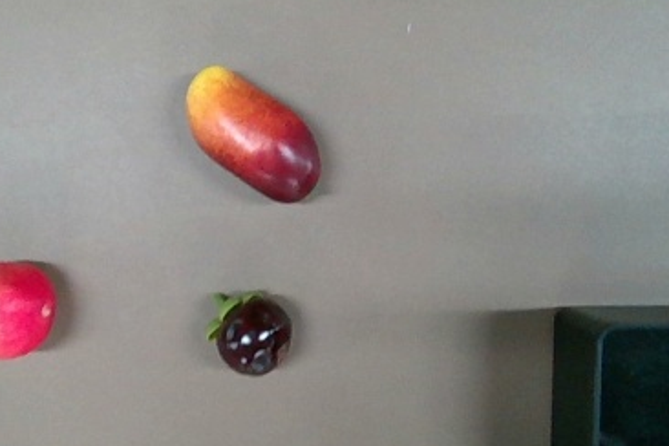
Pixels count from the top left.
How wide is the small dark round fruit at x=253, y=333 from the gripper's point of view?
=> about 0.060m
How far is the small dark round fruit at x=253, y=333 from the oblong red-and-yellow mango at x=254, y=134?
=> about 0.148m
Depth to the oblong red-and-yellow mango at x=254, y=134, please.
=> about 0.514m
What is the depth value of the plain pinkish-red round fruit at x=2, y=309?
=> about 0.529m
